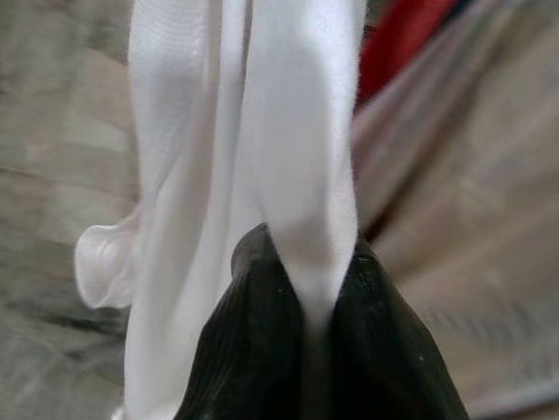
In this picture, how far from the camera is pixel (29, 287), in inches?
About 30.0 inches
Tell me the distance from the viewpoint to pixel (343, 4). Use inches.
About 2.6 inches
Pixel (343, 80) — depth, in inches?
About 2.5 inches
How far is pixel (49, 218) from pixel (343, 4), in inches?
About 35.8 inches
Estimate the camera's range to pixel (49, 218). Use inches.
About 32.3 inches
